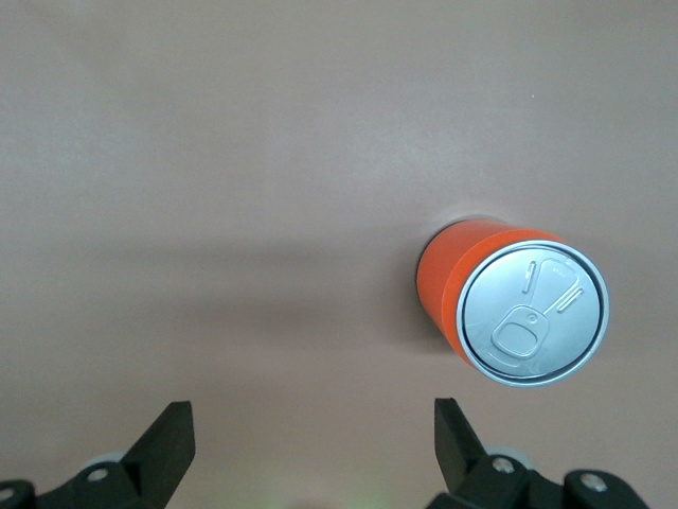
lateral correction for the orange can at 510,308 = Right
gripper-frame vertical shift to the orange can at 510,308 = 3.0 centimeters down
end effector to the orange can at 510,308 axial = 27.9 centimeters
